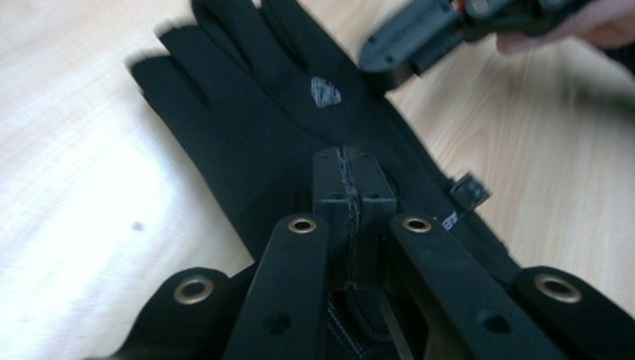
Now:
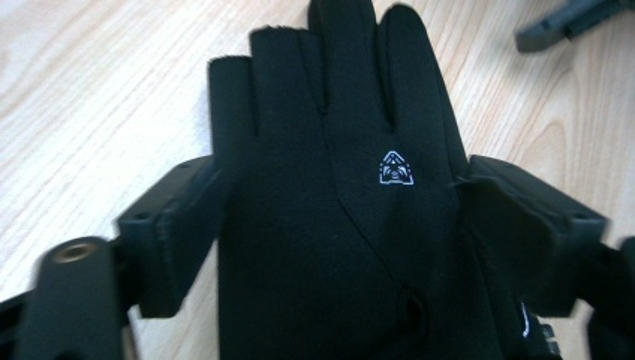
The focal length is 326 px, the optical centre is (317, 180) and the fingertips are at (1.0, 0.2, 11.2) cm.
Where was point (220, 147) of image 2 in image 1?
[219, 85]
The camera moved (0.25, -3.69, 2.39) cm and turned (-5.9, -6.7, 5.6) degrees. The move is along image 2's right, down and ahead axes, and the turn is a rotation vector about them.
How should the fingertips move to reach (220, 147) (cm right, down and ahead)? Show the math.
Same point in image 1: (219, 85)
Lens distortion: small
Corrected for the turn = (219, 85) rotated by (5.9, 6.7, -5.6) degrees = (246, 59)
Parallax in y = 59 − 147 = -88 px
Pixels from centre = 59 − 180 = -121 px
Depth = (focal length × move down − pixels from centre × move ahead) / parallax = (326 × (-3.69) − (-121) × 2.39) / (-88) = (-1202.94 − (-289.19)) / (-88) = -913.75 / (-88) = 10.4 cm
Right of the camera = (x − centre x) × depth / focal length = (220 − 317) × 10.4 / 326 = -3.1 cm
Down from the camera = (y − centre y) × depth / focal length = (147 − 180) × 10.4 / 326 = -1.1 cm
From the fingertips = (right, down, depth) − fingertips = (-3.1, -1.1, 10.4) − (1.0, 0.2, 11.2) = (-4.1, -1.3, -0.8) cm
Between the fingers? maybe
